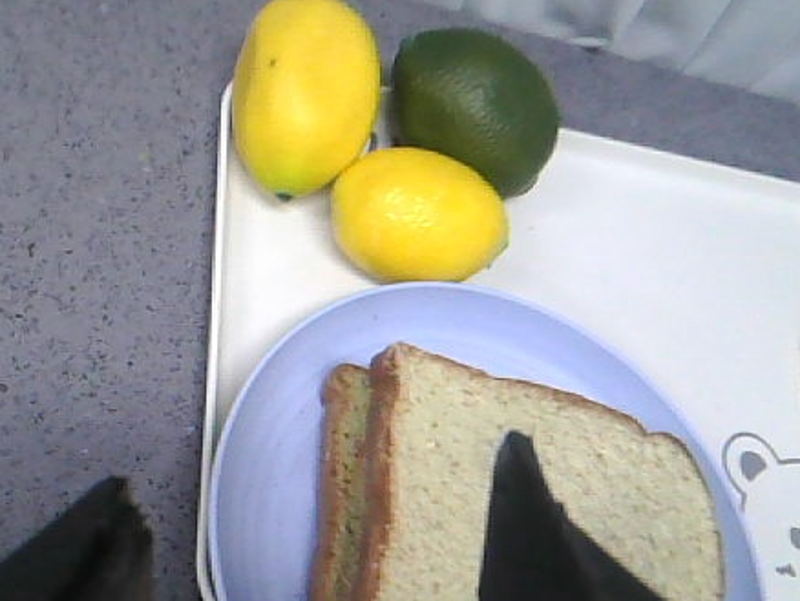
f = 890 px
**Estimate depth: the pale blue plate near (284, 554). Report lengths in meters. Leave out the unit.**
0.325

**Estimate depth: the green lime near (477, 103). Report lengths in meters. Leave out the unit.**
0.369

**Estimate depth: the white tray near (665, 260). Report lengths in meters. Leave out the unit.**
0.479

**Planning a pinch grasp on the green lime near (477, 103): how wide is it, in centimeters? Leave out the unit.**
7.9

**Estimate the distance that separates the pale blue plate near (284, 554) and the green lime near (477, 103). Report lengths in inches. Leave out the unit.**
7.7

